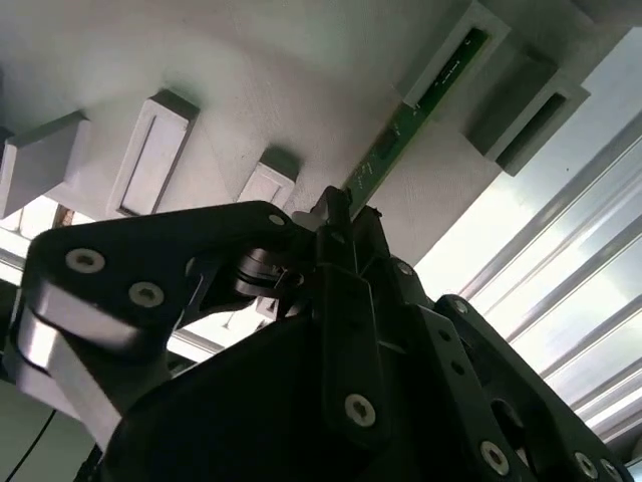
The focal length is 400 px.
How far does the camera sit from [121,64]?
0.151 metres

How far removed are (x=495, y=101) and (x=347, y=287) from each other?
10.4cm

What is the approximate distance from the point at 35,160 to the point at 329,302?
0.422 feet

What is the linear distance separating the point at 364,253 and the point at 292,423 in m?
0.076

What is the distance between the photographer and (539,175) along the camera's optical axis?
17.5cm

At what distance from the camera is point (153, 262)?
80 mm

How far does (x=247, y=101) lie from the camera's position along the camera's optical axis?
0.157m

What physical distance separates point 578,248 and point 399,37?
0.136 meters

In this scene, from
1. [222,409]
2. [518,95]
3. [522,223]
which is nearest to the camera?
[222,409]

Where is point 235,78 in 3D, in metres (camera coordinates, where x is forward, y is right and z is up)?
(0.152, -0.032, 0.061)

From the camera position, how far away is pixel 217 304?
0.342ft

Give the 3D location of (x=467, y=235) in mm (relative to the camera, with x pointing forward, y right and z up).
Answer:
(192, 72, 1)

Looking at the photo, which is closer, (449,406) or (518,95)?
(449,406)

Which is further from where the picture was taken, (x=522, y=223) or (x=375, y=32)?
(x=522, y=223)

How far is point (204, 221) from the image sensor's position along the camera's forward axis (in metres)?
0.100

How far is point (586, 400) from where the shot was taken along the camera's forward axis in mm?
251

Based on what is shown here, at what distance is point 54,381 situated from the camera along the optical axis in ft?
0.245

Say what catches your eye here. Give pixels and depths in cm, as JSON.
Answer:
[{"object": "grey holder plate", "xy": [153, 155], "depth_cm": 16.1}]
